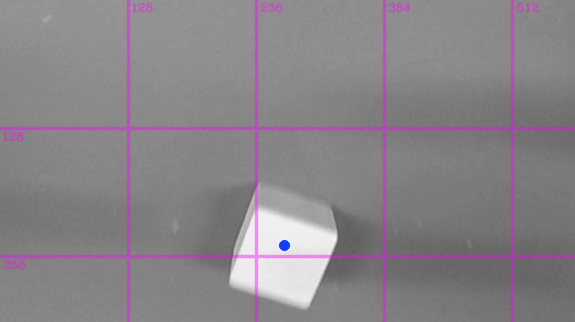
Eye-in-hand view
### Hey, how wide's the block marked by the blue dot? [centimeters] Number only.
5.4

